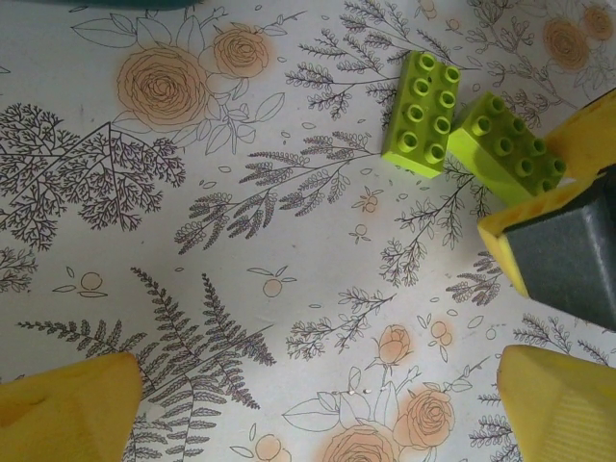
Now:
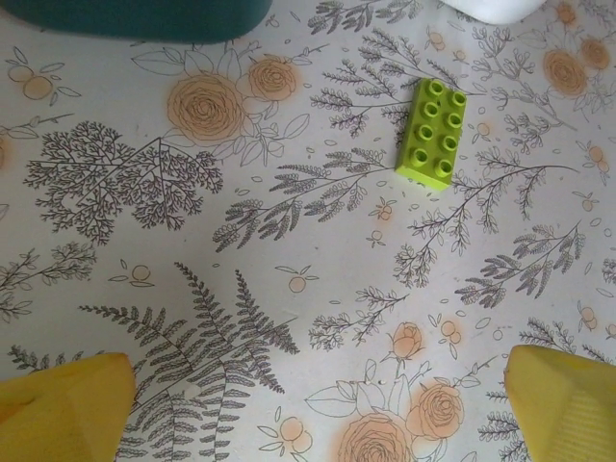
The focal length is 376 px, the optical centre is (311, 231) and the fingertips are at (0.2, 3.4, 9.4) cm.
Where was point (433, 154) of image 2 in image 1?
[423, 138]
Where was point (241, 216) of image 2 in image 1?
[207, 212]
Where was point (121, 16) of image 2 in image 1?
out of view
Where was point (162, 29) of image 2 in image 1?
out of view
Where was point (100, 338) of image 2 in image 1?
[44, 358]
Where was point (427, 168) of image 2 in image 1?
[417, 154]
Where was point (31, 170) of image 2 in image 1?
out of view
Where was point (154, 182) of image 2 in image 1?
[104, 175]
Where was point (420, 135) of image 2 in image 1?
[409, 116]
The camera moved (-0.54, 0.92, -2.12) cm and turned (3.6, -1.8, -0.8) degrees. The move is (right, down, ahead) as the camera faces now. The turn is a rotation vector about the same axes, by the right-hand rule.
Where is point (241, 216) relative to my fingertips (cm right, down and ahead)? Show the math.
In image 1: (207, 212)
Lens distortion: small
Corrected for the turn = (207, 212) rotated by (-3.6, 1.8, 0.8) degrees = (220, 234)
Shift in x = 220 - 241 = -21 px
Pixels from centre = 220 - 311 = -91 px
Depth = (focal length * move right - pixels from centre * move ahead) / shift = (376 * (-0.54) - (-91) * (-2.12)) / (-21) = (-203.04 - 192.92) / (-21) = -395.96 / (-21) = 18.9 cm
Right of the camera = (x - centre x) * depth / focal length = (241 - 311) * 18.9 / 376 = -3.5 cm
Down from the camera = (y - centre y) * depth / focal length = (216 - 231) * 18.9 / 376 = -0.8 cm
From the fingertips = (right, down, depth) - fingertips = (-3.5, -0.8, 18.9) - (0.2, 3.4, 9.4) = (-3.7, -4.2, 9.5) cm
Between the fingers? no
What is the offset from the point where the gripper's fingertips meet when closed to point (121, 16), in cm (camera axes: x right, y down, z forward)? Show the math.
In image 1: out of view, so can't triangulate
Depth ≈ 17.1 cm
Right of the camera = (x - centre x) * depth / focal length = (121 - 311) * 17.1 / 376 = -8.6 cm
Down from the camera = (y - centre y) * depth / focal length = (16 - 231) * 17.1 / 376 = -9.8 cm
From the fingertips = (right, down, depth) - fingertips = (-8.6, -9.8, 17.1) - (0.2, 3.4, 9.4) = (-8.8, -13.2, 7.7) cm
Between the fingers? no
